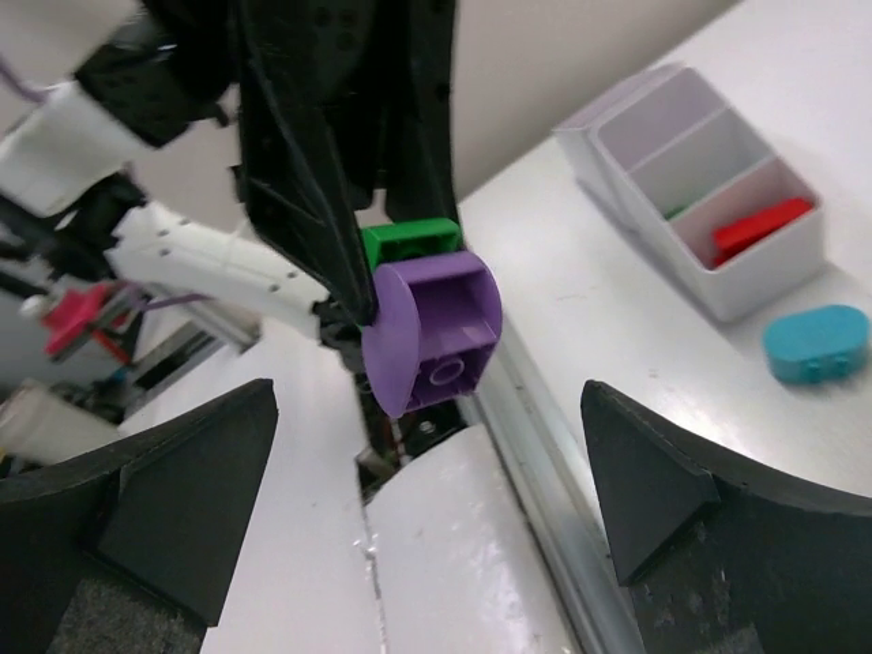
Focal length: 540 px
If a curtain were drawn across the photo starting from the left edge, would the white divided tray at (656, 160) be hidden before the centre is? No.
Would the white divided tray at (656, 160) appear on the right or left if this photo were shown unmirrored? Right.
